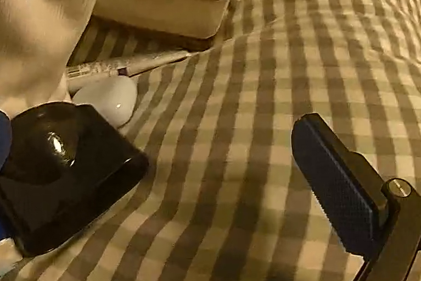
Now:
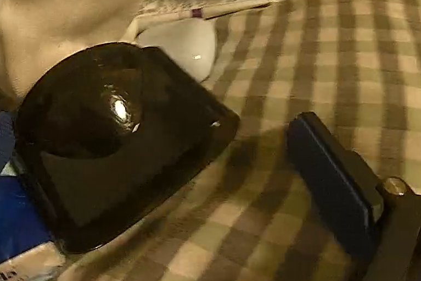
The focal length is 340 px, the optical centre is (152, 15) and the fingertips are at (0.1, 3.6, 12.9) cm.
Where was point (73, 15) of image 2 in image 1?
[14, 79]
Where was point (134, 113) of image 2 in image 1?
[70, 152]
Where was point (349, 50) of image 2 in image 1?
[235, 90]
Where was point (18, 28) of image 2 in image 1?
out of view
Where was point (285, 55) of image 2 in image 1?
[186, 99]
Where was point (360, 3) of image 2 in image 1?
[252, 50]
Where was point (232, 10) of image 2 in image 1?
[152, 66]
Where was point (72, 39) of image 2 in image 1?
[14, 96]
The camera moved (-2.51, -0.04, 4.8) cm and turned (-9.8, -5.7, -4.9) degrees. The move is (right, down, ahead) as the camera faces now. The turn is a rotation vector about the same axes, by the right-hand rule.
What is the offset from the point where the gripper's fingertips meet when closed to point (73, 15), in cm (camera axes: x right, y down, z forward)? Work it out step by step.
In image 1: (14, 79)
Lens distortion: too large to triangulate
Depth by eye ≈ 11.0 cm
Right of the camera = (x - centre x) × depth / focal length = (73 - 152) × 11.0 / 340 = -2.6 cm
Down from the camera = (y - centre y) × depth / focal length = (15 - 15) × 11.0 / 340 = 0.0 cm
From the fingertips = (right, down, depth) - fingertips = (-2.6, 0.0, 11.0) - (0.1, 3.6, 12.9) = (-2.7, -3.6, -1.9) cm
Is that point where the fingertips would close? no
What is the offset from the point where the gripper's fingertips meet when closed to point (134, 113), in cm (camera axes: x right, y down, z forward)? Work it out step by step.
In image 1: (70, 152)
Lens distortion: too large to triangulate
Depth by eye ≈ 10.1 cm
Right of the camera = (x - centre x) × depth / focal length = (134 - 152) × 10.1 / 340 = -0.5 cm
Down from the camera = (y - centre y) × depth / focal length = (113 - 15) × 10.1 / 340 = 2.9 cm
From the fingertips = (right, down, depth) - fingertips = (-0.5, 2.9, 10.1) - (0.1, 3.6, 12.9) = (-0.6, -0.7, -2.8) cm
Is that point where the fingertips would close? maybe
